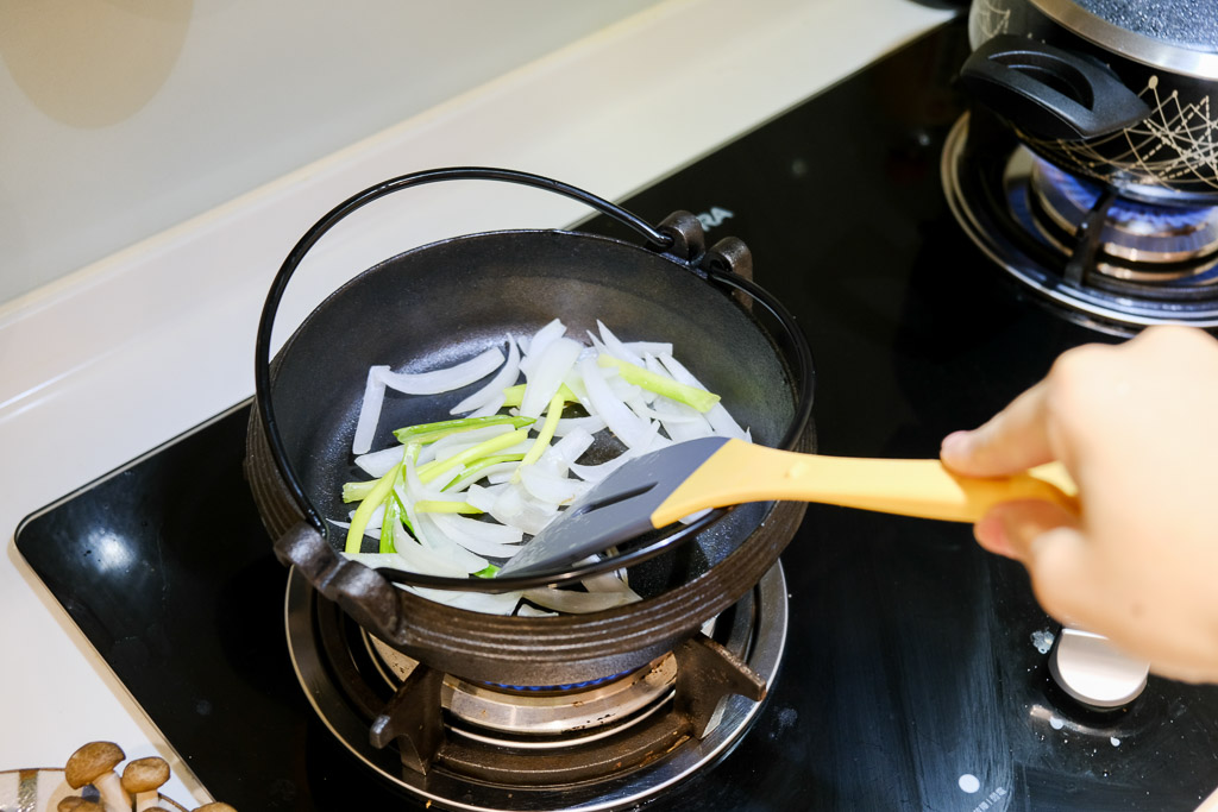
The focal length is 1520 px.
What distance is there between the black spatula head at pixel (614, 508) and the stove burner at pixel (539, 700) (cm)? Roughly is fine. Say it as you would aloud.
Eleven centimetres

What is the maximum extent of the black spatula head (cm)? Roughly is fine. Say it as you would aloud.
Eleven centimetres

